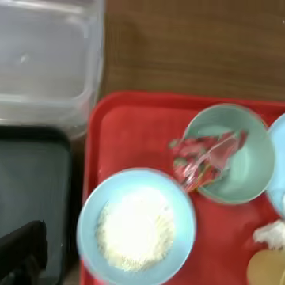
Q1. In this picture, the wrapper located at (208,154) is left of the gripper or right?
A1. right

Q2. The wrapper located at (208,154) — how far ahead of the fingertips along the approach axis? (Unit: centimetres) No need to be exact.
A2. 19 cm

